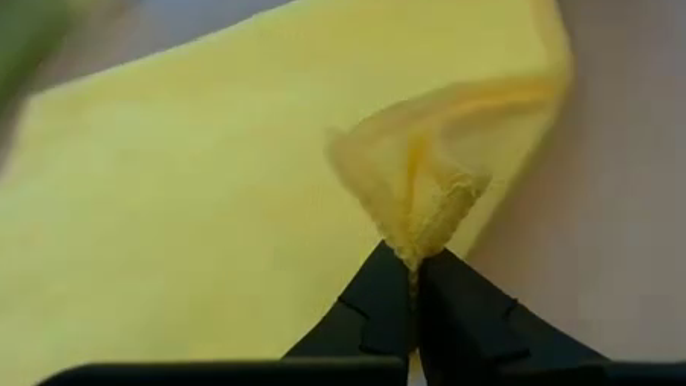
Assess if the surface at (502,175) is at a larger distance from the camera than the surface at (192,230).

no

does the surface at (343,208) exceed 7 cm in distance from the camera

yes

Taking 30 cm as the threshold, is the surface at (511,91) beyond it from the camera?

no

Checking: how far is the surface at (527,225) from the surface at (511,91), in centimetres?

5.2 cm

